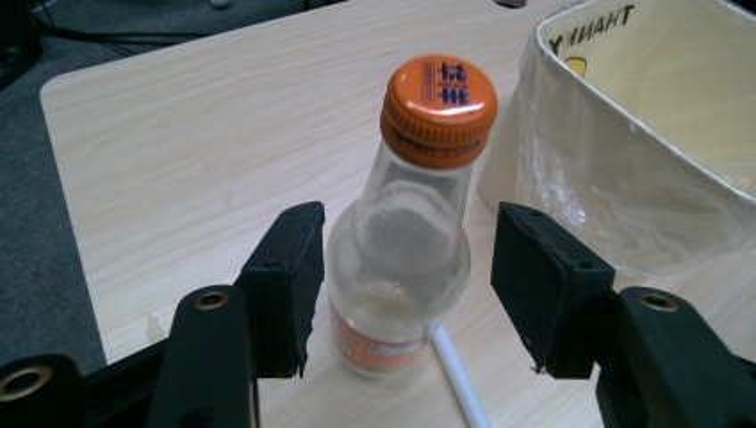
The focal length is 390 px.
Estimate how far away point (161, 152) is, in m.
0.338
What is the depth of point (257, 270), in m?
0.073
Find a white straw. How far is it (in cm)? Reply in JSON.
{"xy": [466, 393], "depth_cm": 24.6}
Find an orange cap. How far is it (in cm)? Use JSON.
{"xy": [439, 102], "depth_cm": 9.5}
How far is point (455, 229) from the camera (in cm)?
13.1
